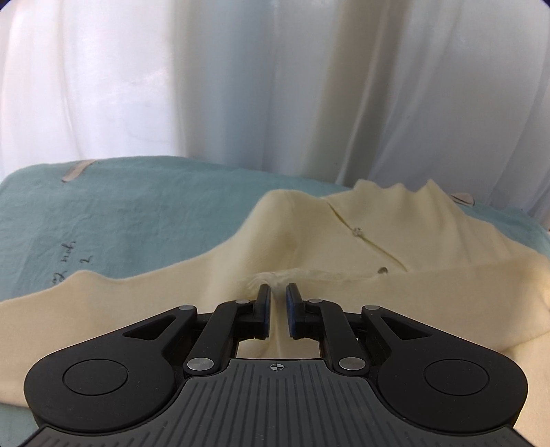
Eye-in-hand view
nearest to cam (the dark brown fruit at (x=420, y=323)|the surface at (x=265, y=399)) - Not in the image
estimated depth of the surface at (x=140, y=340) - 6.6 cm
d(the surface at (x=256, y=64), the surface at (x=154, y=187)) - 20.2 cm
